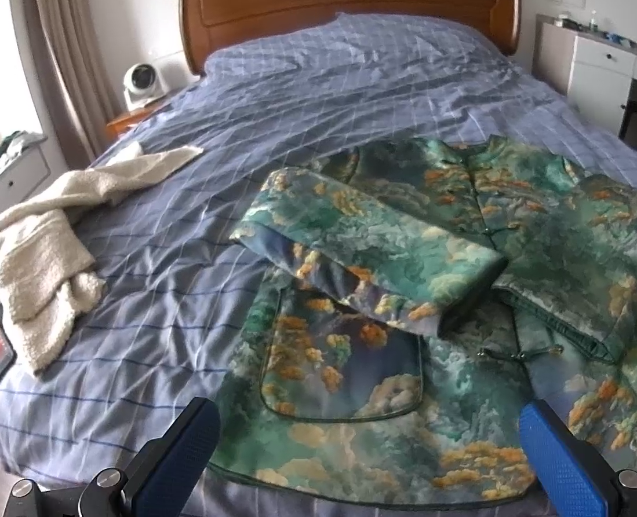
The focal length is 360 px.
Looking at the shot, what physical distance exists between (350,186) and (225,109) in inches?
28.78

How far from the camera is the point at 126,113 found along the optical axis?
180.3cm

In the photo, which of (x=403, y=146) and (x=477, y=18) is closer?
(x=403, y=146)

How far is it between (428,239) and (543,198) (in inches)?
9.02

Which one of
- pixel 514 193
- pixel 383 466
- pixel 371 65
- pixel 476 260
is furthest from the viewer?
pixel 371 65

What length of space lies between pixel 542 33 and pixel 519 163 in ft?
5.509

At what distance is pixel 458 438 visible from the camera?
0.780 feet

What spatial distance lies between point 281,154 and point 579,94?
63.07 inches

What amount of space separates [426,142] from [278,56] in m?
1.130

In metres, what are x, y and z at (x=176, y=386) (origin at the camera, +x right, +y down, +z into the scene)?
(-0.141, 0.119, 0.312)

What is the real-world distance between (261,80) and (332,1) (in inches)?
27.06

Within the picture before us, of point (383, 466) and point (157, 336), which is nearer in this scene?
point (383, 466)

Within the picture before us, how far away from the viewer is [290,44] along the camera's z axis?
1421 millimetres

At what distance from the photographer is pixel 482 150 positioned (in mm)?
583

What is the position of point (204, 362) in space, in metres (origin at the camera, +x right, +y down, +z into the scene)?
(-0.115, 0.100, 0.332)

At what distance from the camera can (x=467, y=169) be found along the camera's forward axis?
537 millimetres

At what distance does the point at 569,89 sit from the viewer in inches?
50.63

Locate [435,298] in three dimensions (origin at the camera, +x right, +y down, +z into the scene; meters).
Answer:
(0.107, 0.036, 0.315)

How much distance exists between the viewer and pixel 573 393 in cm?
23.0

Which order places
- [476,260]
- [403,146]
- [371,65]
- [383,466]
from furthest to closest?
[371,65]
[403,146]
[476,260]
[383,466]

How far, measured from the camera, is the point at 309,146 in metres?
0.677

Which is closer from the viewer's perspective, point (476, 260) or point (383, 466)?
point (383, 466)

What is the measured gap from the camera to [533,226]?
1.313 ft
